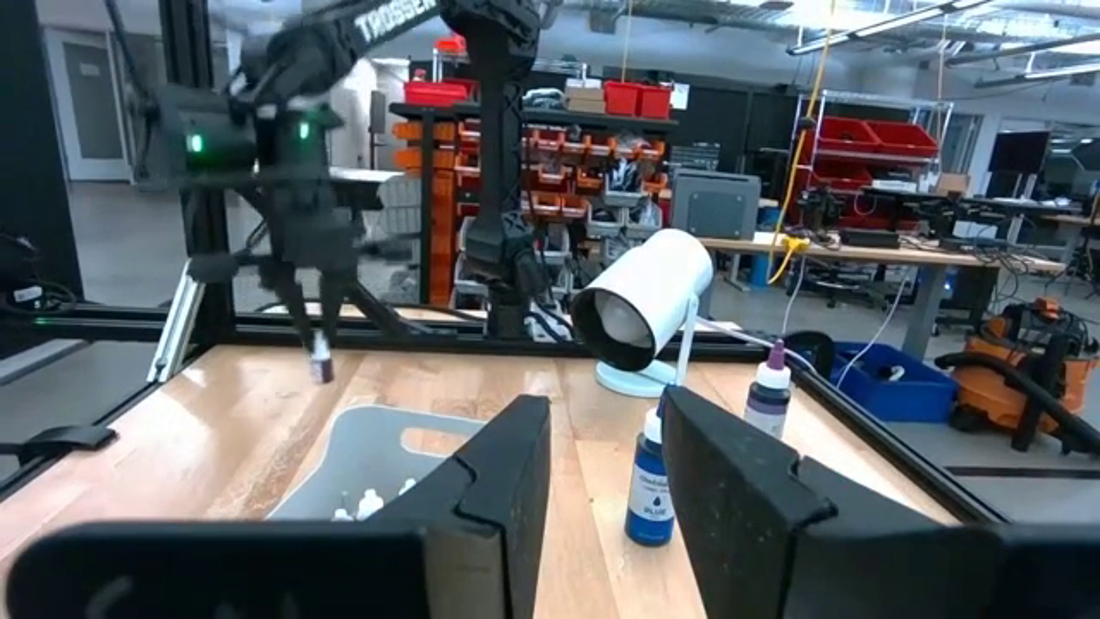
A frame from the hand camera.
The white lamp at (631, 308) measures 12 centimeters across.
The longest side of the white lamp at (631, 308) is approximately 18 centimeters.
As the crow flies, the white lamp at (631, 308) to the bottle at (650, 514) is 24 centimeters.
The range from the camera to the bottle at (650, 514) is 37 centimeters.
